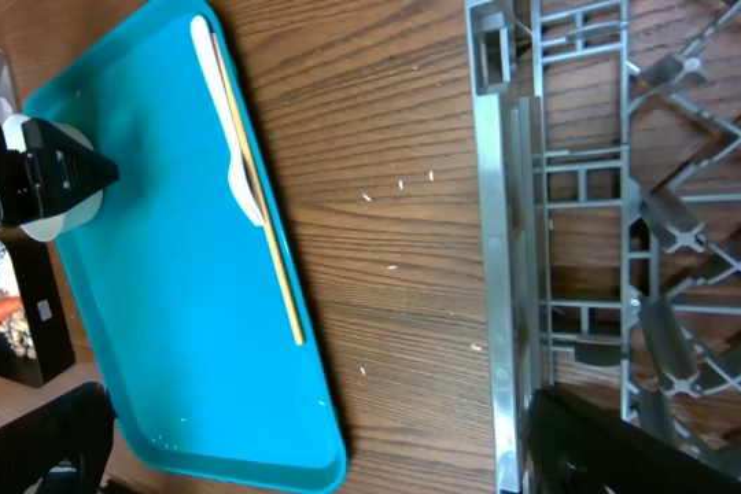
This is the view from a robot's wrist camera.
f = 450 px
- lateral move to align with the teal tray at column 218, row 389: Left 10 cm
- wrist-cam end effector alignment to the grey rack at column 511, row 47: Right 7 cm; up 7 cm
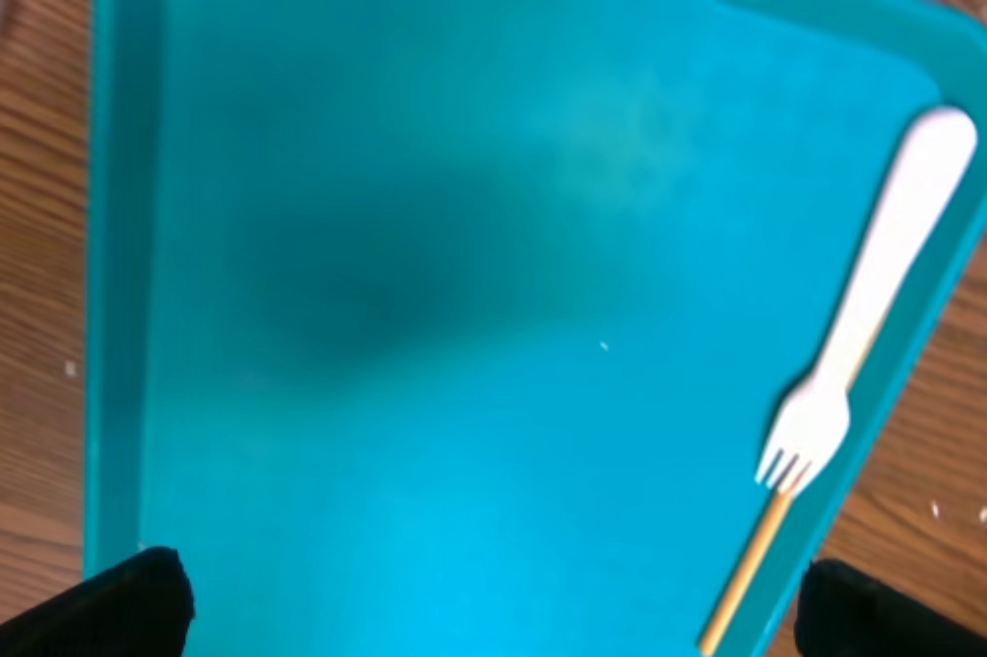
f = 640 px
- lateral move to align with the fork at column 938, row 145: Right 15 cm
